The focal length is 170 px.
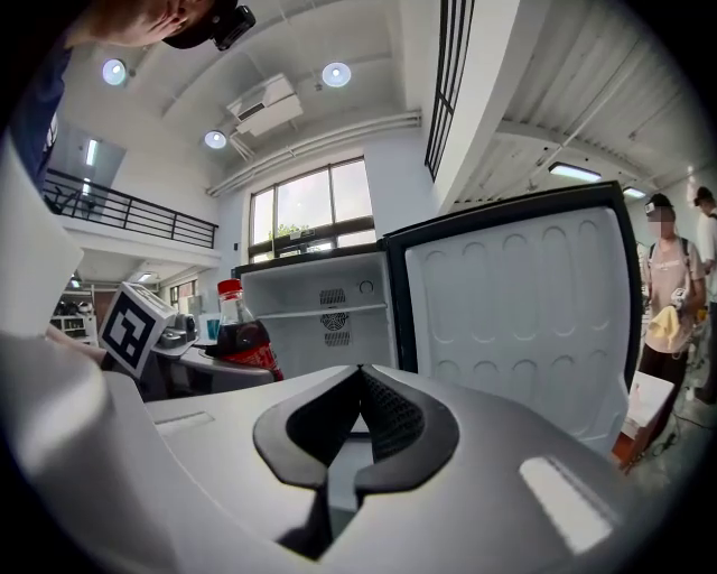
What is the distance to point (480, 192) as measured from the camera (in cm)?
233.7

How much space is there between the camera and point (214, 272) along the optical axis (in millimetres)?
3823

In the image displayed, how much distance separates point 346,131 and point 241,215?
3.368 meters

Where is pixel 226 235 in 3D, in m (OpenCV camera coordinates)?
(-3.699, -1.358, 3.843)

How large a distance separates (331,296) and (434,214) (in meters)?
3.031

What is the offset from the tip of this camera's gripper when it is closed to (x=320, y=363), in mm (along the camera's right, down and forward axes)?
(-138, 230, 462)

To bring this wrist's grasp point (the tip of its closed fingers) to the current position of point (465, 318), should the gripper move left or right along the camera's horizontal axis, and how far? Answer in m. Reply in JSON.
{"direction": "right", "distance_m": 0.164}

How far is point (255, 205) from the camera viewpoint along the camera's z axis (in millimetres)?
4113

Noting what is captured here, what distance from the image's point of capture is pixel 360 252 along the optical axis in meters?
0.358

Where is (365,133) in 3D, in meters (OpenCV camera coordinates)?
(0.103, -3.404, 3.053)

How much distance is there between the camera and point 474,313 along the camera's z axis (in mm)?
220

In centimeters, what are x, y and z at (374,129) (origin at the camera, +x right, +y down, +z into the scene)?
(29.5, -339.4, 290.5)

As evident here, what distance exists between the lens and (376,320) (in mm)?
548

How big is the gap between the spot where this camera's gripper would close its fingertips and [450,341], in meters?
0.203

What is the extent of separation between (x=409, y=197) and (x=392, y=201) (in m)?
0.329

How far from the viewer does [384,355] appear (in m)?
0.534

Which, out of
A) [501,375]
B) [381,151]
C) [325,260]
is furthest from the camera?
[381,151]

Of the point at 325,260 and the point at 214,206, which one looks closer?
the point at 325,260

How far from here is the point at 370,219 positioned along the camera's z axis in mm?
3415

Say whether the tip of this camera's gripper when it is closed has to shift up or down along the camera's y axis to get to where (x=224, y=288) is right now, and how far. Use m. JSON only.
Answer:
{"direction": "up", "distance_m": 0.049}

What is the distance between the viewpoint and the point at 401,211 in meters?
3.002

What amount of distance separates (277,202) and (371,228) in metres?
2.710

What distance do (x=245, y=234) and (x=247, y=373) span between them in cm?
499.0

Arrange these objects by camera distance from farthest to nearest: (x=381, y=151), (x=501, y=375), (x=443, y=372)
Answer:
(x=381, y=151)
(x=443, y=372)
(x=501, y=375)

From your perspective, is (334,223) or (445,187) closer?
(445,187)

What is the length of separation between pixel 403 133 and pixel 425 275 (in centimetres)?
439.3

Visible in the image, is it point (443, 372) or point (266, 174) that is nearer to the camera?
point (443, 372)
